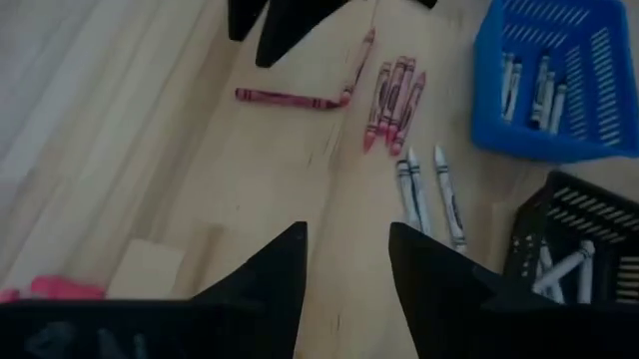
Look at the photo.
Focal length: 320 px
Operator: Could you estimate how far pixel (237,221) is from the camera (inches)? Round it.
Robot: ~10 inches
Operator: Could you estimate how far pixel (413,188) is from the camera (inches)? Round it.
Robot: ~11 inches
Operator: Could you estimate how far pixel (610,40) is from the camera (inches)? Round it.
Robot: ~11 inches
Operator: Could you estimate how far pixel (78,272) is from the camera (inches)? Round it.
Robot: ~9 inches
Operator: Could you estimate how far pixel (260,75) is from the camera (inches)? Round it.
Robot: ~12 inches
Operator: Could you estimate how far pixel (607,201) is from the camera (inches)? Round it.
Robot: ~9 inches
